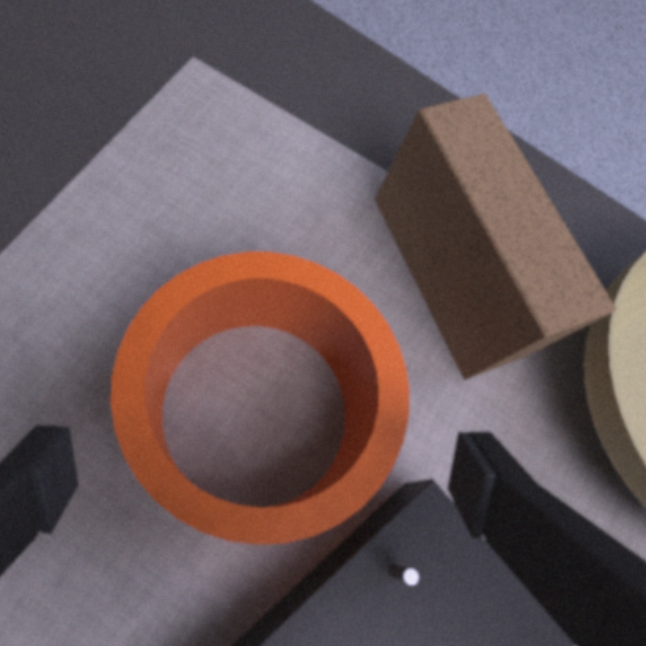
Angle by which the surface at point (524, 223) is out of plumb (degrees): 90°
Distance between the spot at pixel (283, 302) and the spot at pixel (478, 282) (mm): 74 mm
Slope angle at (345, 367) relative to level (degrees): 90°
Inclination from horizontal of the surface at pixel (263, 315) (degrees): 90°
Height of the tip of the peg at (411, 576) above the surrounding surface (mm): 16 mm
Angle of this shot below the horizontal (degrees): 66°
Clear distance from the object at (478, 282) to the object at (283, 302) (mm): 43 mm
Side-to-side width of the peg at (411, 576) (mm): 5 mm
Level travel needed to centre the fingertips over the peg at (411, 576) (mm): 57 mm
